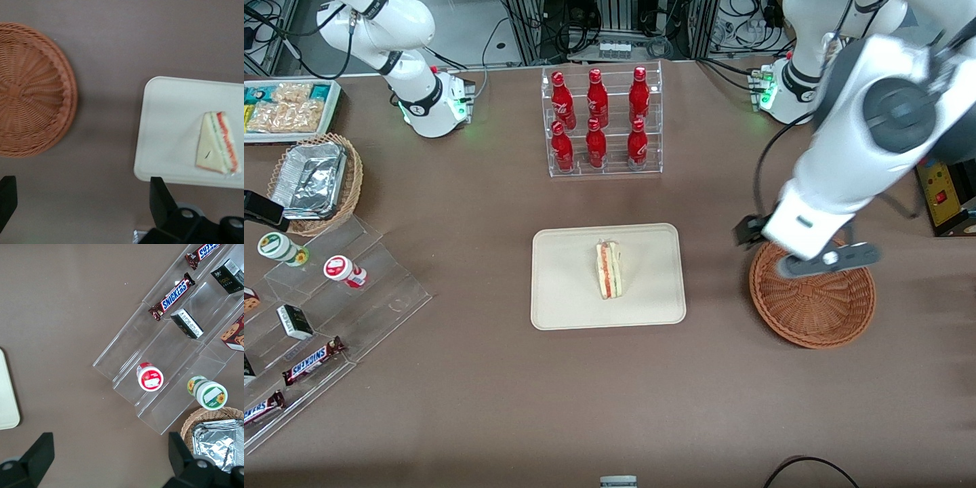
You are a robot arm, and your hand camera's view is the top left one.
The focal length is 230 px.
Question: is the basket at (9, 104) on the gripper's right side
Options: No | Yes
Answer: No

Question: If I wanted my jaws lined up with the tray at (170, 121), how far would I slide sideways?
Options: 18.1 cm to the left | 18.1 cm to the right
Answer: 18.1 cm to the right

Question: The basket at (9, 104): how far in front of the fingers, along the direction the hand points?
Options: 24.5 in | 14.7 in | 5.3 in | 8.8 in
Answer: 14.7 in

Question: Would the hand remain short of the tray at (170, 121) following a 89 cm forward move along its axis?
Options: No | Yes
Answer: No

